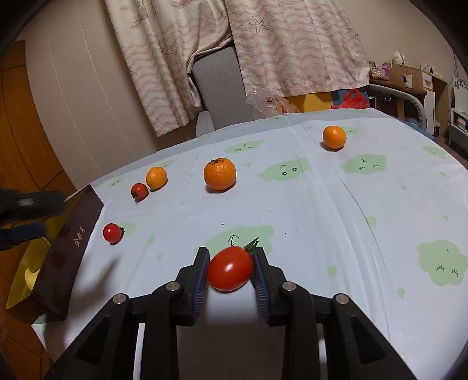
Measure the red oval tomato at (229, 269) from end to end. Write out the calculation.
Actual size ~ 3.3 cm
Endpoints: (212, 287), (248, 251)
Size in the image = sqrt((248 - 212)**2 + (287 - 251)**2) = 51 px
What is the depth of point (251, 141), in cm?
32.0
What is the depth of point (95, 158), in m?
1.198
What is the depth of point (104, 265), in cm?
17.2
